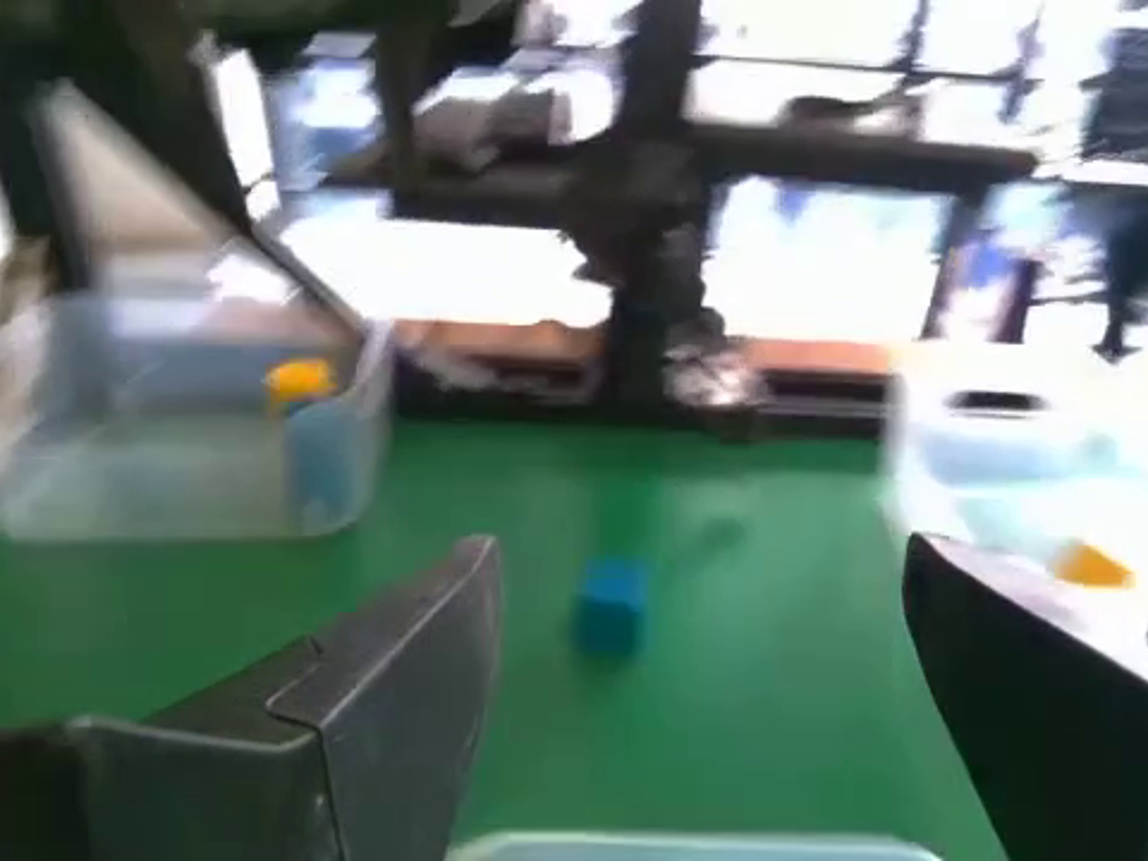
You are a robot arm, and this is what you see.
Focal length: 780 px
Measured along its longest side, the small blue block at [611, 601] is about 1.6 in.
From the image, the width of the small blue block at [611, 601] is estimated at 1.2 in.
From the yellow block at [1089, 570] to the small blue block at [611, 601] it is 9.3 in.
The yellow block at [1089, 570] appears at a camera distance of 15.0 in.
